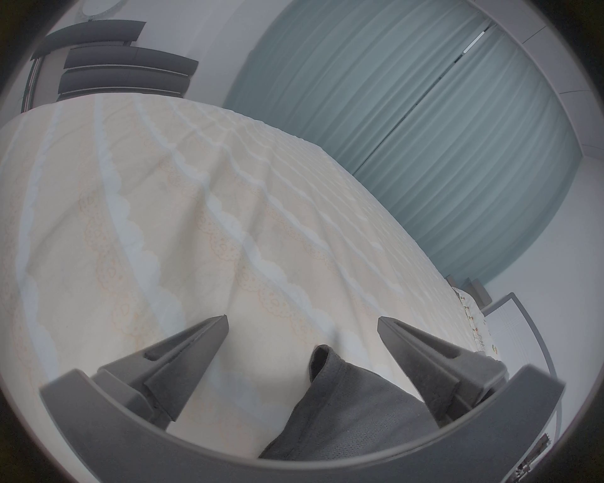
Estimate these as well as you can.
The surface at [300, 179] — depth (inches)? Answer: 11.9 inches
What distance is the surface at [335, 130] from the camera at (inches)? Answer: 44.8 inches
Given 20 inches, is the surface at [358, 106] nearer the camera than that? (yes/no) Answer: no
